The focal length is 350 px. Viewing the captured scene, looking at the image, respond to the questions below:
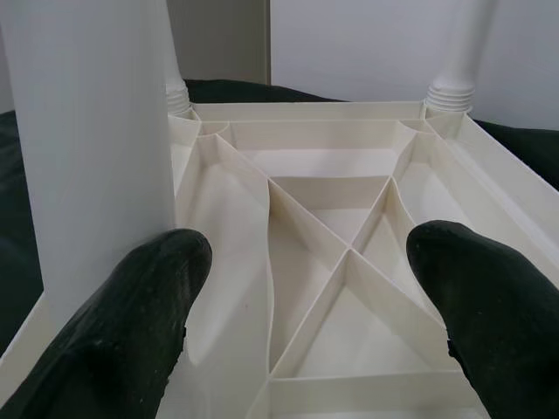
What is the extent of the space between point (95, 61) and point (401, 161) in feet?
0.864

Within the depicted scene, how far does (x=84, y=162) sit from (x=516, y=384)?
97 mm

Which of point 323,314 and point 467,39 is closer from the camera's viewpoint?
point 323,314

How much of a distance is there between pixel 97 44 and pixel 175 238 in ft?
0.146

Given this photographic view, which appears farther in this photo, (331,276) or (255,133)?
(255,133)

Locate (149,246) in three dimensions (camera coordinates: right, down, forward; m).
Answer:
(-0.029, 0.009, 0.078)

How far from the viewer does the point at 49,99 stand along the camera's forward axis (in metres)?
0.074

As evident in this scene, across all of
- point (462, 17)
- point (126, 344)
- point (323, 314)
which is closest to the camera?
point (126, 344)

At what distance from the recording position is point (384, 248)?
222 mm

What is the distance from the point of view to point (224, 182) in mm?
278

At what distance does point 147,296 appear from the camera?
0.215 ft

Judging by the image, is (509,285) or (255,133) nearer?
(509,285)

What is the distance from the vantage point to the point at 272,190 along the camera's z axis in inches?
9.54

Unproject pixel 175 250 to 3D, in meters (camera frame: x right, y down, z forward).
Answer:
(-0.023, 0.010, 0.078)

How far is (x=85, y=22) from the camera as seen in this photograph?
71 millimetres

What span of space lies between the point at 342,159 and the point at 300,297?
16.3 cm

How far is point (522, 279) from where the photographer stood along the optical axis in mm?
65

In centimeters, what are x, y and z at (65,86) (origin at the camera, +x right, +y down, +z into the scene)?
(-4.5, -2.5, 7.3)

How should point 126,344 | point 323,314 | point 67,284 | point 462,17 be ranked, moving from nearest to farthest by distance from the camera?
point 126,344 < point 67,284 < point 323,314 < point 462,17

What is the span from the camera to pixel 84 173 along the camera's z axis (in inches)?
3.22

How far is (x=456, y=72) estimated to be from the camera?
32.5 centimetres

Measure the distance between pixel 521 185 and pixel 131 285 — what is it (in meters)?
0.270

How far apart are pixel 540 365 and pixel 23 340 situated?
0.524 ft
